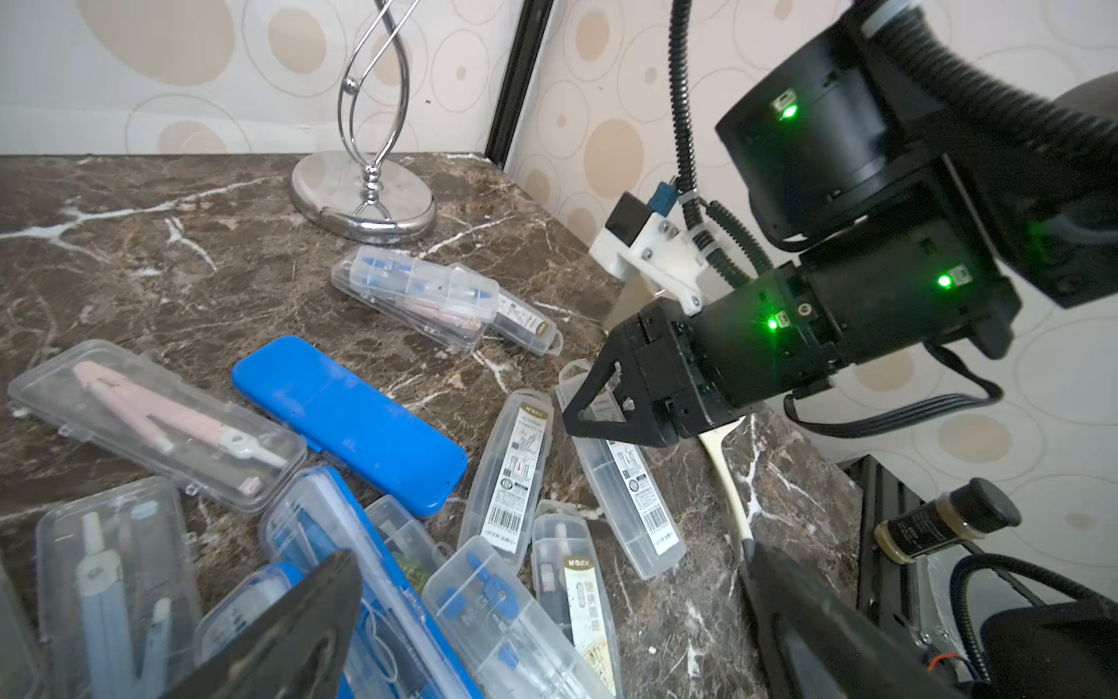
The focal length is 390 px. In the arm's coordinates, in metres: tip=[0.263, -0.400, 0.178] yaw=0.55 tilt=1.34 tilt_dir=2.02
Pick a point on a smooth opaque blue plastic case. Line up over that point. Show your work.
Smooth opaque blue plastic case: pixel (351, 423)
Spot straight below the gripper: (443, 680)
Offset right in the picture ≈ -0.081 m
Offset up in the picture ≈ 0.122 m
Picture right, in the arm's axes = (cos(yaw), sin(yaw)) = (cos(0.55), sin(0.55)) = (0.853, 0.523)
Picture up, in the arm's axes = (-sin(yaw), cos(yaw)) = (-0.523, 0.853)
Move = offset right × picture right + offset up × picture up = -0.081 × (0.853, 0.523) + 0.122 × (-0.523, 0.853) = (-0.133, 0.062) m
Target = tip + move = (0.263, -0.400) + (-0.133, 0.062) = (0.130, -0.338) m
Length of the move = √((-0.133)² + 0.062²) = 0.147 m
Lined up to begin with (within 0.02 m)? 0.147 ≥ 0.02, so no
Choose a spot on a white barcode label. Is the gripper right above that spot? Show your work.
White barcode label: pixel (526, 442)
Spot straight below the gripper: (443, 680)
Offset right in the picture ≈ 0.038 m
Offset up in the picture ≈ 0.140 m
Picture right, in the arm's axes = (cos(yaw), sin(yaw)) = (cos(0.55), sin(0.55)) = (0.853, 0.523)
Picture up, in the arm's axes = (-sin(yaw), cos(yaw)) = (-0.523, 0.853)
Move = offset right × picture right + offset up × picture up = 0.038 × (0.853, 0.523) + 0.140 × (-0.523, 0.853) = (-0.041, 0.139) m
Target = tip + move = (0.263, -0.400) + (-0.041, 0.139) = (0.222, -0.261) m
Length of the move = √((-0.041)² + 0.139²) = 0.145 m
Lined up (within 0.02 m)? 0.145 ≥ 0.02, so no
